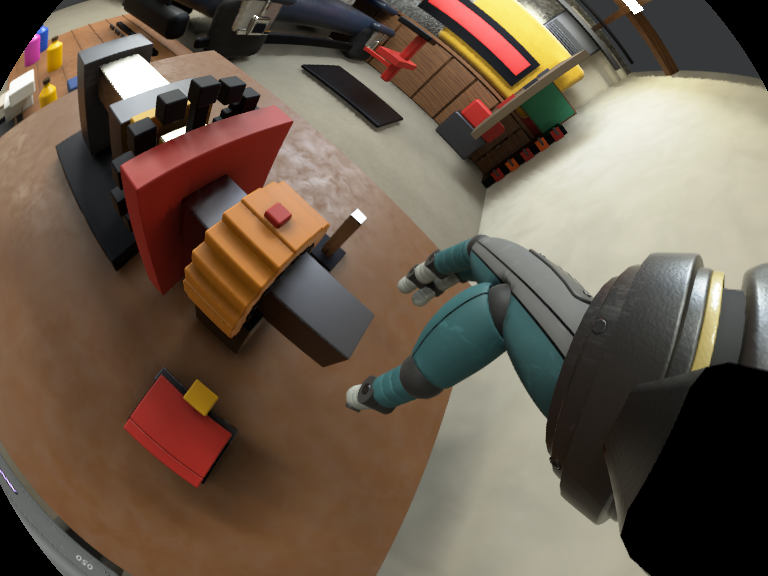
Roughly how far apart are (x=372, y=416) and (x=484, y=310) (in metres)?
0.40

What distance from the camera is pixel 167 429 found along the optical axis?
0.17 m

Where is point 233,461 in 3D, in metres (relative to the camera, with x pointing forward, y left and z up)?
(0.249, 0.198, -0.229)

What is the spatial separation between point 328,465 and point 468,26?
5237 millimetres

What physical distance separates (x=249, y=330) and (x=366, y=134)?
2.69 m

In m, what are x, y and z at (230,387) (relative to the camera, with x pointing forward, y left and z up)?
(0.291, 0.207, -0.134)

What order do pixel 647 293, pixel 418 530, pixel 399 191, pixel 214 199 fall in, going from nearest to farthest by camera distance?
pixel 647 293, pixel 214 199, pixel 418 530, pixel 399 191

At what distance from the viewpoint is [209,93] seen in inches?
5.43

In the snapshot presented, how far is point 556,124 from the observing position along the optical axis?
10.019 feet

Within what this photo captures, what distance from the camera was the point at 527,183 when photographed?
2.83m

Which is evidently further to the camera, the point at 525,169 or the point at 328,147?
the point at 525,169

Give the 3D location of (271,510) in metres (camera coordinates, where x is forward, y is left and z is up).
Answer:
(0.242, 0.156, -0.308)

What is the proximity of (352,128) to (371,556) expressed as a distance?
2.87m

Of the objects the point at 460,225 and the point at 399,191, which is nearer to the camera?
the point at 399,191

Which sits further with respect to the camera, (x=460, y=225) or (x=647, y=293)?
(x=460, y=225)

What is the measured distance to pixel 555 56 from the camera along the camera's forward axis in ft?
7.64

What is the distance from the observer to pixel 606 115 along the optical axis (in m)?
2.09

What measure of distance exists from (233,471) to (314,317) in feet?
0.85

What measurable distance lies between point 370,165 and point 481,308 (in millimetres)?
2356

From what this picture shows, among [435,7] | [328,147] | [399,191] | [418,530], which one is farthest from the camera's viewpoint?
[435,7]

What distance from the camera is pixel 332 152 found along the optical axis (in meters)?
0.61

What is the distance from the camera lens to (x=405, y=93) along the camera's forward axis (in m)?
3.95

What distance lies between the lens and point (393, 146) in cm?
259.3
